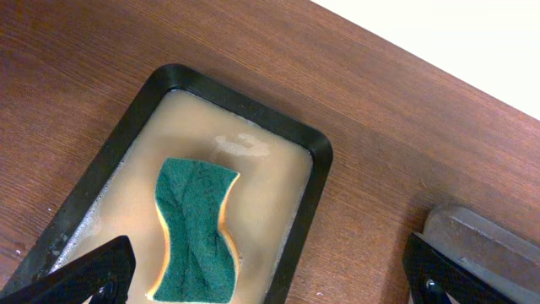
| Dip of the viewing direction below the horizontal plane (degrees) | 67 |
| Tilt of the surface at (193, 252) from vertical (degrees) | 89 |
